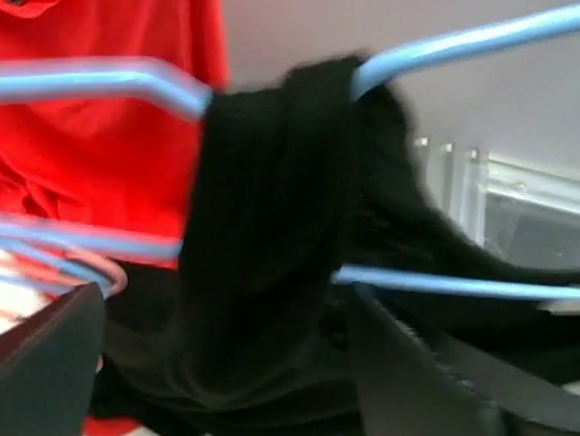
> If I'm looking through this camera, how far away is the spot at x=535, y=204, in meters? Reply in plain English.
The spot at x=535, y=204 lies at roughly 0.703 m from the camera.
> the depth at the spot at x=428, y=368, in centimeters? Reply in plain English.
The spot at x=428, y=368 lies at roughly 9.3 cm from the camera.
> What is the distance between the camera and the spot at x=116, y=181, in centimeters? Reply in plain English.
Looking through the camera, the spot at x=116, y=181 is about 59.1 cm away.
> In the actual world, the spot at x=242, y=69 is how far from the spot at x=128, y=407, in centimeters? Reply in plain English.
As the crow flies, the spot at x=242, y=69 to the spot at x=128, y=407 is 37.6 cm.
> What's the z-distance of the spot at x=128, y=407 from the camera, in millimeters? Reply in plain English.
Relative to the camera, the spot at x=128, y=407 sits at a depth of 479 mm.
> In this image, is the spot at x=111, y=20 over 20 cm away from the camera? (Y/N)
Y
